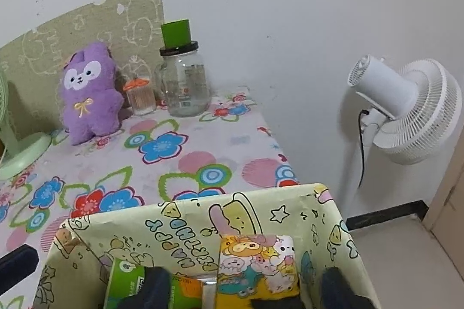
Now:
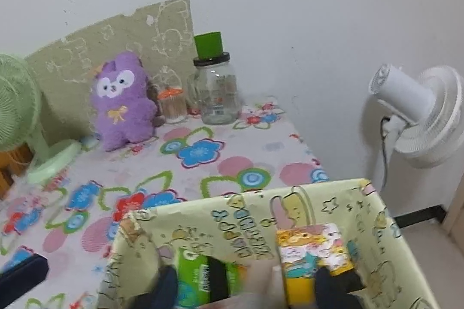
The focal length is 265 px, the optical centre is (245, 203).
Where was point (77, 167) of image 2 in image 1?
[45, 161]
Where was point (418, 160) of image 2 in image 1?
[397, 156]
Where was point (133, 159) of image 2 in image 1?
[97, 153]
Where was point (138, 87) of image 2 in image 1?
[105, 78]
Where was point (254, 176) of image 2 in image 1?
[215, 173]
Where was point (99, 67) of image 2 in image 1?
[68, 58]
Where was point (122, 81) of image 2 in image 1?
[88, 73]
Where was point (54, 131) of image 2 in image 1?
[26, 125]
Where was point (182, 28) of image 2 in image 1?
[153, 16]
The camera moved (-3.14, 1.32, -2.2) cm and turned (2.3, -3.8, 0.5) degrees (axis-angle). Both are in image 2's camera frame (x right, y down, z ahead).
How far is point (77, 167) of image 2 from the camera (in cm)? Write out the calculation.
In image 1: (45, 161)
Lens distortion: too large to triangulate
Depth by eye ≈ 49.6 cm
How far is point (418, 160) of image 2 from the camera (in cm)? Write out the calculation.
In image 1: (397, 156)
Lens distortion: too large to triangulate
Depth by eye ≈ 55.0 cm
